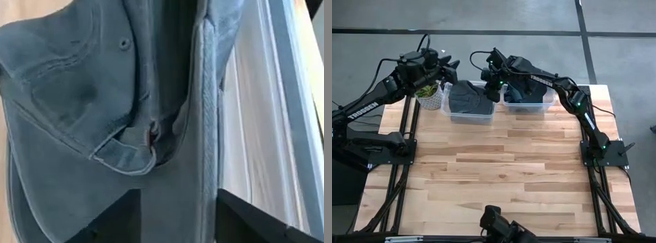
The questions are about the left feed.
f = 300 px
(1) sideways and vertical correction to aim the gripper at the hat @ 120,120? I need it in inches. Return JSON. Count right and up as positive.
Solution: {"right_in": -1.0, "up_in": 0.7}
(2) With 5 inches more along my pointing direction, would I still be short of the hat @ 120,120? Return JSON.
Solution: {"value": false}
